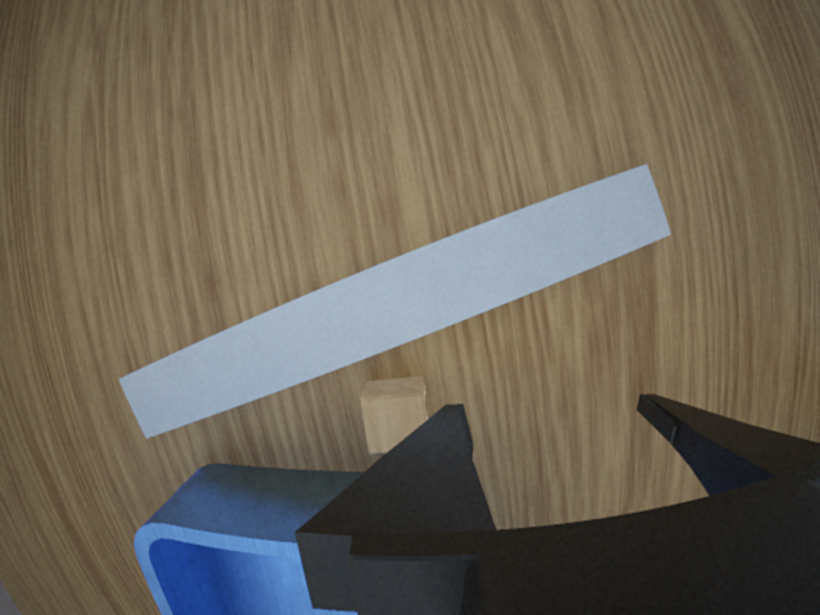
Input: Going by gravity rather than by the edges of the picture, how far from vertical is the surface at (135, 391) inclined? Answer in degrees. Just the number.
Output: 90
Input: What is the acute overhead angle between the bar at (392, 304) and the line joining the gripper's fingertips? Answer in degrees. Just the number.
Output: 22
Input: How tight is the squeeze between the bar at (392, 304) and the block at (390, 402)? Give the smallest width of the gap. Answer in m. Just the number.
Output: 0.010
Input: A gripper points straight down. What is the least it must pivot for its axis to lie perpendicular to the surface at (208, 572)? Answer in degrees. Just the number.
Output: 89
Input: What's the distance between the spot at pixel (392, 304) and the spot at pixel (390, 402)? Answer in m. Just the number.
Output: 0.041
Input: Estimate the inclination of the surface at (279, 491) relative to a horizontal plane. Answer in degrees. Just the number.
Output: 90
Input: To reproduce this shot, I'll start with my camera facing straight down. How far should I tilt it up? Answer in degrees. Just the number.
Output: 7
